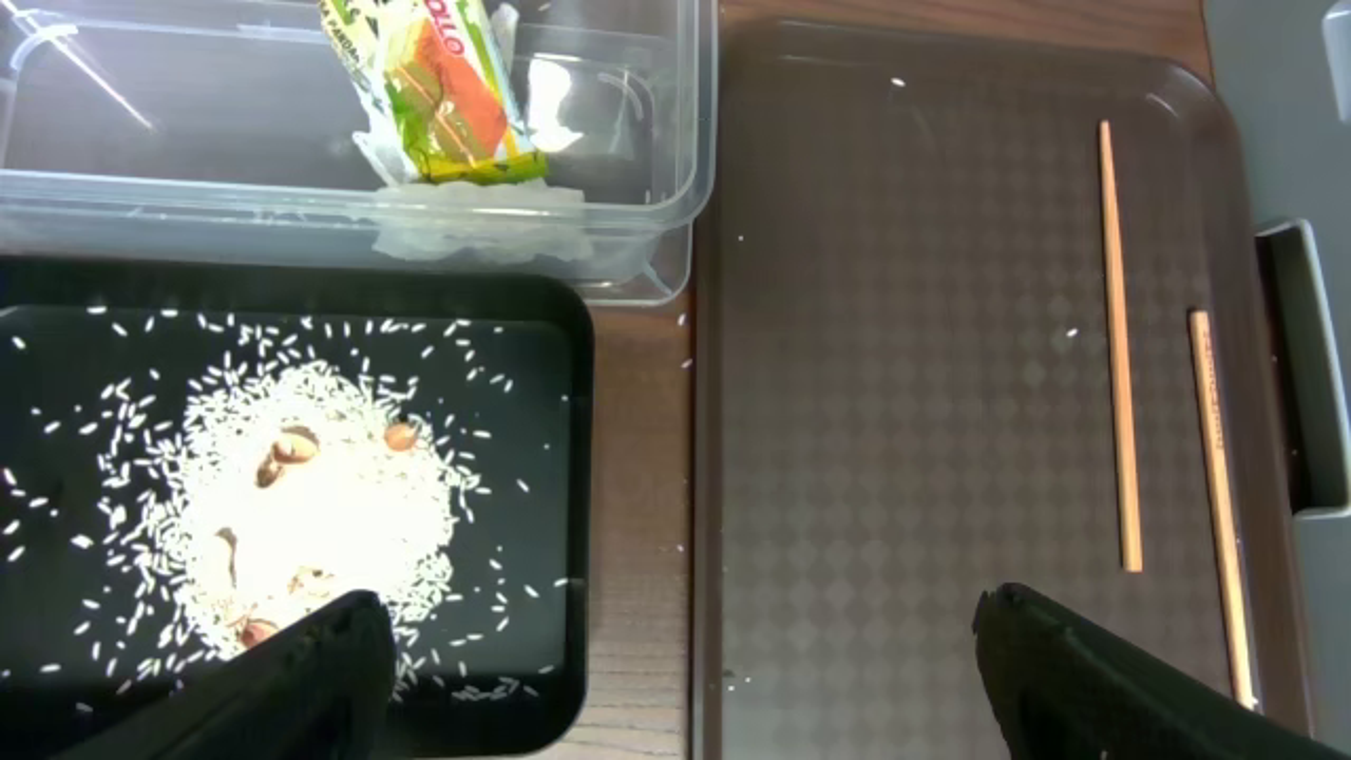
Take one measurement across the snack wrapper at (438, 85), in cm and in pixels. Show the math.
Actual size ~ 5.4 cm
Edges: (369, 112), (499, 63)
Size in pixels = sqrt((499 - 369)**2 + (112 - 63)**2) = 139 px
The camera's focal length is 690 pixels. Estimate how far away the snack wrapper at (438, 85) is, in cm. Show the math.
Depth = focal length * actual size / size in pixels = 690 * 5.4 / 139 = 26.8 cm
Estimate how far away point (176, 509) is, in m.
0.286
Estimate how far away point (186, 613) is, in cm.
27.9
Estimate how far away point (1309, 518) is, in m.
0.339
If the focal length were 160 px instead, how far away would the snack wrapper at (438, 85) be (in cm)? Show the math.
Depth = focal length * actual size / size in pixels = 160 * 5.4 / 139 = 6.2 cm
